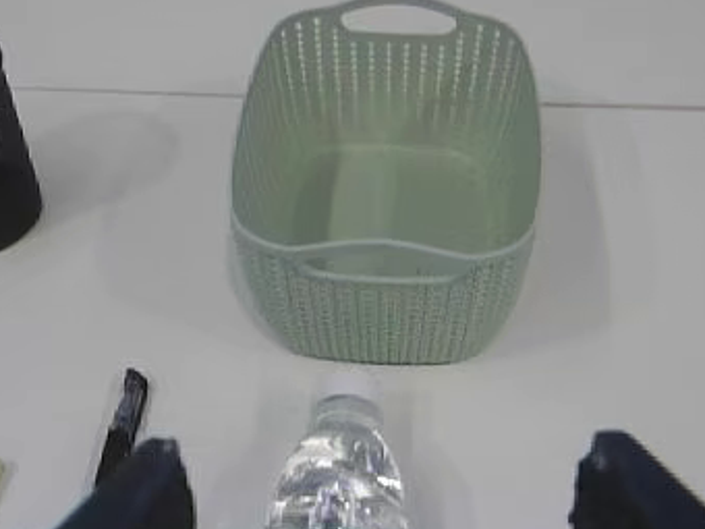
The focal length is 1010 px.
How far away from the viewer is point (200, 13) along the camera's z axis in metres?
0.77

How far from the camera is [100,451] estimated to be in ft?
1.63

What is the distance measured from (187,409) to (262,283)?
0.08m

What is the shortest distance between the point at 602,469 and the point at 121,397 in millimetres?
436

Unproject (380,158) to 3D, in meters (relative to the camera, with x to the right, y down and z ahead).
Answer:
(0.018, -0.067, 0.645)

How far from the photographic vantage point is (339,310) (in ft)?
1.60

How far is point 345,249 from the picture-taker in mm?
451

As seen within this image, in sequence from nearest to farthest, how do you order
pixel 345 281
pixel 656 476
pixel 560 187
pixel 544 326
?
pixel 656 476, pixel 345 281, pixel 544 326, pixel 560 187

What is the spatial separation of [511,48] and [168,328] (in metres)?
0.25

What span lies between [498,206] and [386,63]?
0.11 m

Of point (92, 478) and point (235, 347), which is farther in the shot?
point (235, 347)

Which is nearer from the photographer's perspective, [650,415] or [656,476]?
[656,476]

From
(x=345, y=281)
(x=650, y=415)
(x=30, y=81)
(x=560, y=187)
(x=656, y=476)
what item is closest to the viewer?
(x=656, y=476)

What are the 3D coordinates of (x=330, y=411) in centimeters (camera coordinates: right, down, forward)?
(-1.0, 6.6, 45.8)

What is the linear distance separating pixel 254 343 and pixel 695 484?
232mm

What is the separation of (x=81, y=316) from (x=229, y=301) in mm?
79

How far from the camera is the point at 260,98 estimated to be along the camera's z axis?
0.57m

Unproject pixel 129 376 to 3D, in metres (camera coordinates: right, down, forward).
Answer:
(-0.112, 0.056, 0.517)

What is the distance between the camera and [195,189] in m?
0.63

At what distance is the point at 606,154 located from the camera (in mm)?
648

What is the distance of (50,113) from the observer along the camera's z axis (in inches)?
26.98

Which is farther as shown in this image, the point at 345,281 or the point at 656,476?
the point at 345,281

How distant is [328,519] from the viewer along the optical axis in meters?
0.40
